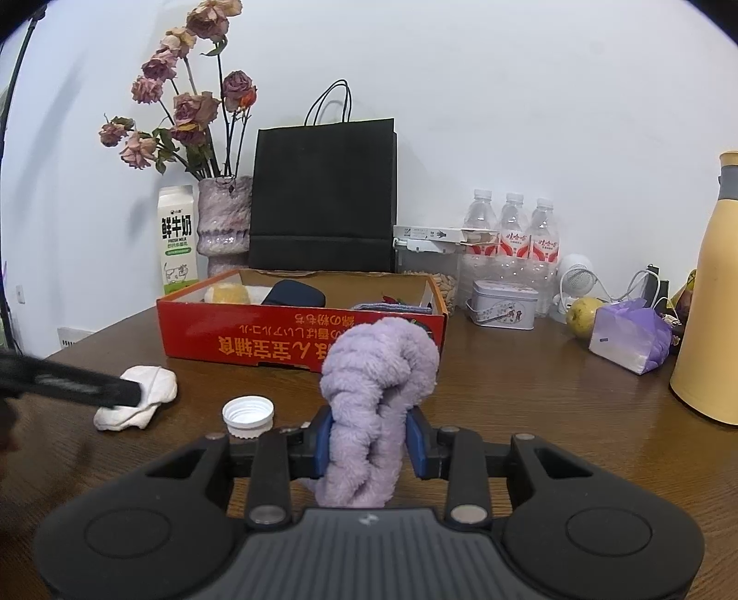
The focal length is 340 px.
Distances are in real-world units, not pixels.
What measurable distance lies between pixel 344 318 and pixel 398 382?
0.673 ft

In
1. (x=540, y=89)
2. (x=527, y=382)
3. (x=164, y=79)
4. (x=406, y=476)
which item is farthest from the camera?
(x=540, y=89)

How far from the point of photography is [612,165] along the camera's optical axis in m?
0.513

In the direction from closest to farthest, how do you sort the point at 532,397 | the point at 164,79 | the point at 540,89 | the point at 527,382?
the point at 532,397 → the point at 527,382 → the point at 164,79 → the point at 540,89

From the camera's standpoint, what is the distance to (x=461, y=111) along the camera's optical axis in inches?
21.40

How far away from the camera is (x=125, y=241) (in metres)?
0.749

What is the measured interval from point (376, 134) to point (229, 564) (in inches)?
22.29

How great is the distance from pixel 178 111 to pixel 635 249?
3.006 feet

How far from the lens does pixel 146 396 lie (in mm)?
252

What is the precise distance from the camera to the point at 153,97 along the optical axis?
1.465 ft

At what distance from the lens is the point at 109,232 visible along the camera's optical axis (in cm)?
75.0

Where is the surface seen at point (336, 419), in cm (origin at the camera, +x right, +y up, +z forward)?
(-1.2, -3.2, 12.3)

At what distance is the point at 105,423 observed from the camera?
219 millimetres

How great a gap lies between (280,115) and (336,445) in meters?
0.712

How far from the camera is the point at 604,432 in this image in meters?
0.248

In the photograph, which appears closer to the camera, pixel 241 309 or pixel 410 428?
pixel 410 428

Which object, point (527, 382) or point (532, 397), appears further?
point (527, 382)

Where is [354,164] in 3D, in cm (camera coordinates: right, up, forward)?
(-2.6, 27.3, 50.8)

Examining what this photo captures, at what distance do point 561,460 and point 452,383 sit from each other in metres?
0.274

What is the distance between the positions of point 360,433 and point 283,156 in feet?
1.811

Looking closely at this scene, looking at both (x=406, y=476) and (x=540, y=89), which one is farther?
(x=540, y=89)

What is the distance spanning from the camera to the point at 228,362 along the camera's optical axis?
36.4 cm

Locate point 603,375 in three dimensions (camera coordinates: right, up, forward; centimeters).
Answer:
(29.4, -5.4, 35.8)
